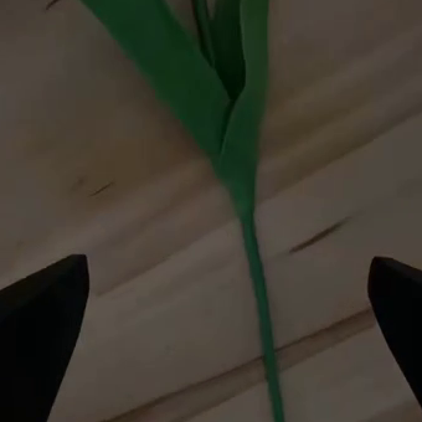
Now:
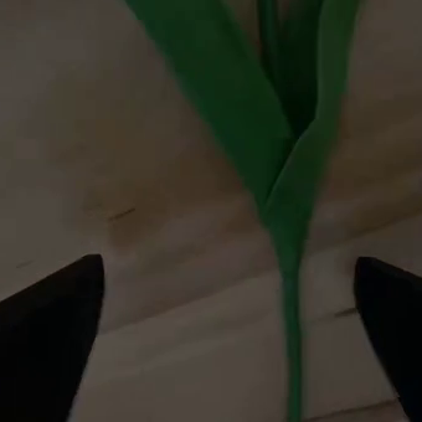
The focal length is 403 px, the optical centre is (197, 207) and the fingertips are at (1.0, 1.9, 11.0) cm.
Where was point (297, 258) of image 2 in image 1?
[250, 205]
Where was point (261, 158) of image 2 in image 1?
[210, 125]
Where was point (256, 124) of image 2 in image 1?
[203, 99]
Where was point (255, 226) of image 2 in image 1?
[212, 185]
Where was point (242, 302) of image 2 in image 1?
[211, 251]
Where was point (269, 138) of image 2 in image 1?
[215, 108]
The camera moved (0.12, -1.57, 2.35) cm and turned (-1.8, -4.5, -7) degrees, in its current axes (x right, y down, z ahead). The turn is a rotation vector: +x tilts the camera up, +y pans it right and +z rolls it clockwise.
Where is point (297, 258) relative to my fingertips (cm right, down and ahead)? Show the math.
Match in image 1: (250, 205)
Lens distortion: small
Corrected for the turn = (250, 205) rotated by (1.8, 4.5, 7) degrees = (283, 201)
Parallax in y = 201 - 258 = -57 px
Pixels from centre = 201 - 207 = -6 px
Depth = (focal length * move down - pixels from centre * move ahead) / parallax = (403 * (-1.57) - (-6) * 2.35) / (-57) = (-632.71 - (-14.1)) / (-57) = -618.61 / (-57) = 10.9 cm
Right of the camera = (x - centre x) * depth / focal length = (297 - 197) * 10.9 / 403 = 2.7 cm
Down from the camera = (y - centre y) * depth / focal length = (258 - 207) * 10.9 / 403 = 1.4 cm
From the fingertips = (right, down, depth) - fingertips = (2.7, 1.4, 10.9) - (1.0, 1.9, 11.0) = (1.7, -0.5, -0.1) cm
Would the fingertips close on that exact spot? yes
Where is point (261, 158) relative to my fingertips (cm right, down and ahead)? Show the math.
Match in image 1: (210, 125)
Lens distortion: small
Corrected for the turn = (210, 125) rotated by (1.8, 4.5, 7) degrees = (253, 115)
Parallax in y = 115 - 158 = -43 px
Pixels from centre = 115 - 207 = -92 px
Depth = (focal length * move down - pixels from centre * move ahead) / parallax = (403 * (-1.57) - (-92) * 2.35) / (-43) = (-632.71 - (-216.2)) / (-43) = -416.51 / (-43) = 9.7 cm
Right of the camera = (x - centre x) * depth / focal length = (261 - 197) * 9.7 / 403 = 1.5 cm
Down from the camera = (y - centre y) * depth / focal length = (158 - 207) * 9.7 / 403 = -1.2 cm
From the fingertips = (right, down, depth) - fingertips = (1.5, -1.2, 9.7) - (1.0, 1.9, 11.0) = (0.5, -3.1, -1.3) cm
Would the fingertips close on that exact spot? no
